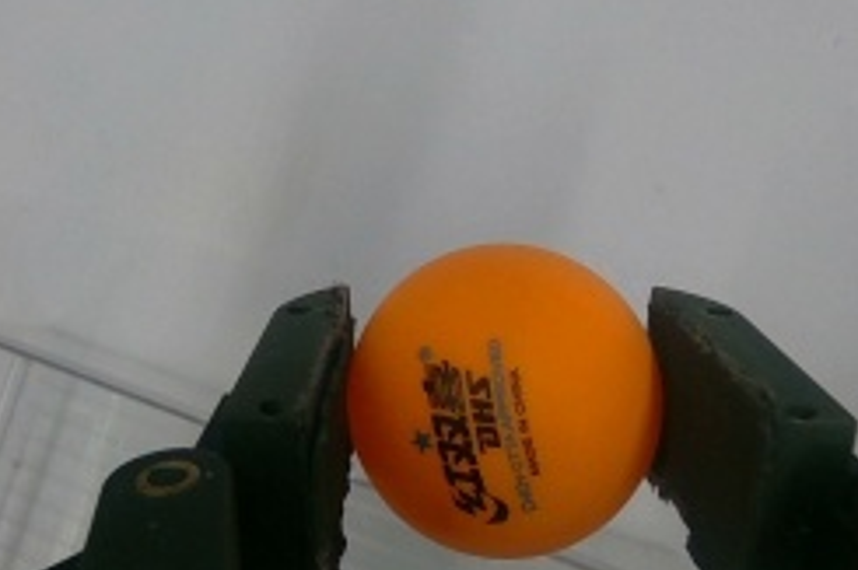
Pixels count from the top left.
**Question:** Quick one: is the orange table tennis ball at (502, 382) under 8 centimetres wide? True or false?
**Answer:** True.

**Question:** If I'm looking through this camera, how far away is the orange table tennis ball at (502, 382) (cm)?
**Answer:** 7.5 centimetres.

